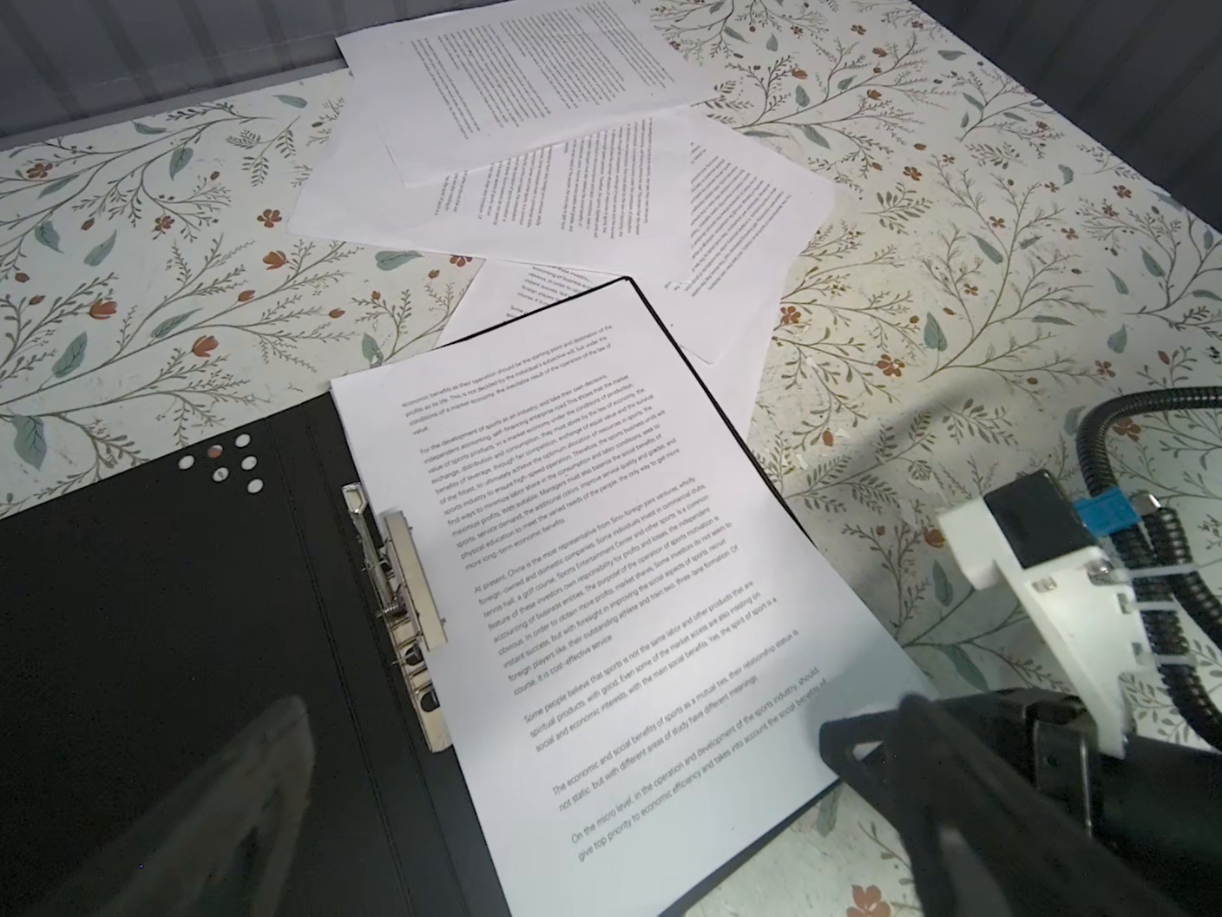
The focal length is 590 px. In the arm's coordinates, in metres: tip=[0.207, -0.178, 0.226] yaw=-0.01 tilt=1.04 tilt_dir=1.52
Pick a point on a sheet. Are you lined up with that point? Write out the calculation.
Sheet: pixel (657, 647)
Where the gripper would land, going straight down: (560, 778)
Error right in the picture ≈ 0.049 m
Error up in the picture ≈ 0.054 m
Picture right, in the arm's axes = (cos(yaw), sin(yaw)) = (cos(-0.01), sin(-0.01)) = (1.000, -0.010)
Picture up, in the arm's axes = (-sin(yaw), cos(yaw)) = (0.010, 1.000)
Move = error right × picture right + error up × picture up = 0.049 × (1.000, -0.010) + 0.054 × (0.010, 1.000) = (0.050, 0.054) m
Goal = tip + move = (0.207, -0.178) + (0.050, 0.054) = (0.257, -0.124) m
Distance to move = √(0.050² + 0.054²) = 0.074 m
Lined up (within 0.02 m)? 0.074 ≥ 0.02, so no
